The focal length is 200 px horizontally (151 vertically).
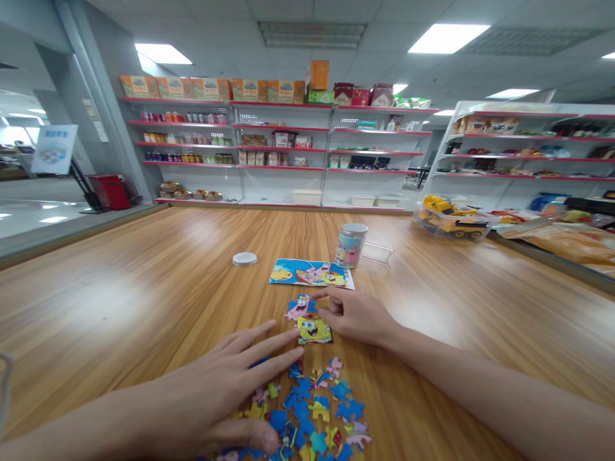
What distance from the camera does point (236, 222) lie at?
69.5 centimetres

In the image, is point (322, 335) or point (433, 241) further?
point (433, 241)

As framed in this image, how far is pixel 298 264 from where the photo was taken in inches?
17.81

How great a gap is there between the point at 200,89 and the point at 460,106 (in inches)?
110.10

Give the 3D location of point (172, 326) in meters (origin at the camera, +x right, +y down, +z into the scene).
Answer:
(-0.193, 0.182, 0.282)

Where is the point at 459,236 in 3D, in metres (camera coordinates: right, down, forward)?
(0.480, 0.026, 0.655)

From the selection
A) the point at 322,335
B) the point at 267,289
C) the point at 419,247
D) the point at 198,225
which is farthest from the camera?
the point at 198,225

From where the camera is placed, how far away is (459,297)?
15.02 inches

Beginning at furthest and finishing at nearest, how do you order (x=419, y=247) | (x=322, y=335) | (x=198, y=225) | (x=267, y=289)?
1. (x=198, y=225)
2. (x=419, y=247)
3. (x=267, y=289)
4. (x=322, y=335)

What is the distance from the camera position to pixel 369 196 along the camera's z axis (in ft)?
9.699

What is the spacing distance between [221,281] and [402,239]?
1.777ft

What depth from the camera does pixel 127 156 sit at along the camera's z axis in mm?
2384

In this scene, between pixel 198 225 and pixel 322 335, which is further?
pixel 198 225

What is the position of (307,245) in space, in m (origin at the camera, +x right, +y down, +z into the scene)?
(-0.002, 0.055, 0.545)

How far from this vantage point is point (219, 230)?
0.615 metres

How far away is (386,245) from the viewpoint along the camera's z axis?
583 millimetres

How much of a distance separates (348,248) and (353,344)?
0.694 feet

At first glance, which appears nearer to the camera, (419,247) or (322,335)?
(322,335)

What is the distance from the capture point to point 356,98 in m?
2.107

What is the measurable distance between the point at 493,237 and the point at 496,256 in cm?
15.5

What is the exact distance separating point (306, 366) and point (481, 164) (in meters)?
3.669

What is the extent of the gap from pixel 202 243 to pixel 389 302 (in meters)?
0.474

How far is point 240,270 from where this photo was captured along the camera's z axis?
0.417 meters
